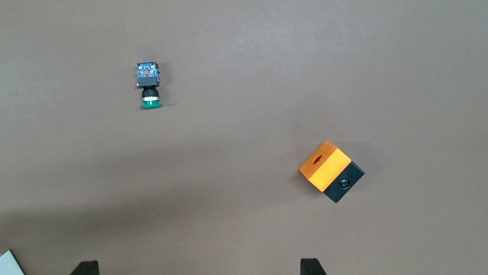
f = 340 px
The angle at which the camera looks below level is 80°.
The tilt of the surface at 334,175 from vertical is 89°.
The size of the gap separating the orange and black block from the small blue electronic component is 10.6 inches.
